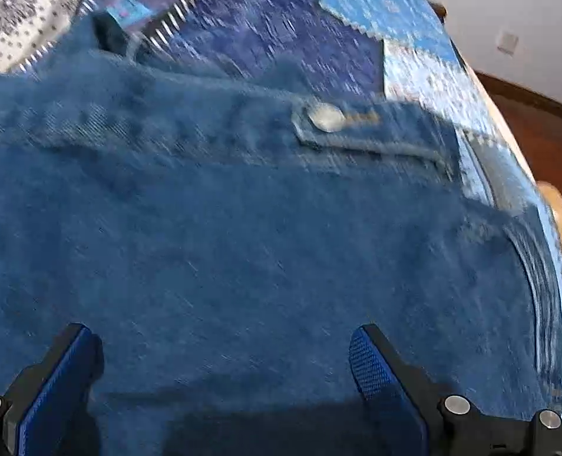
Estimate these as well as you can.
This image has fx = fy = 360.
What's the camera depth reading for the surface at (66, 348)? 8.2 centimeters
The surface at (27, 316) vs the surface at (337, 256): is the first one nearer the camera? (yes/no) yes
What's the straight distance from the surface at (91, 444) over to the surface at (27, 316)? 5.1 centimeters
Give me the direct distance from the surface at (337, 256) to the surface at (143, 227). 7.6 centimeters
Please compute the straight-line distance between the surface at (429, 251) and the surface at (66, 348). 13.7 centimeters
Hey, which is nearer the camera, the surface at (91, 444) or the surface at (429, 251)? the surface at (91, 444)
